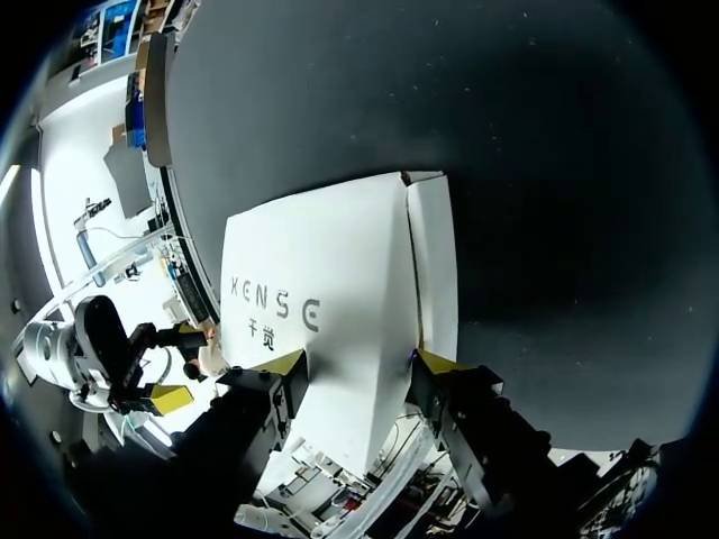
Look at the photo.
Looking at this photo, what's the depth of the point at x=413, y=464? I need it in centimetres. 67.6 centimetres
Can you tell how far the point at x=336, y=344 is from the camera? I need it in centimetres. 11.4 centimetres
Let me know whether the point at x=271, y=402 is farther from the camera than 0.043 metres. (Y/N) Y
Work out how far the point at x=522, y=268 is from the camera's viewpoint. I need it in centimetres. 9.9 centimetres
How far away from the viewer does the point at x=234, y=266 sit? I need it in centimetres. 19.5 centimetres
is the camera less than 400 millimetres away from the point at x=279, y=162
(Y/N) Y
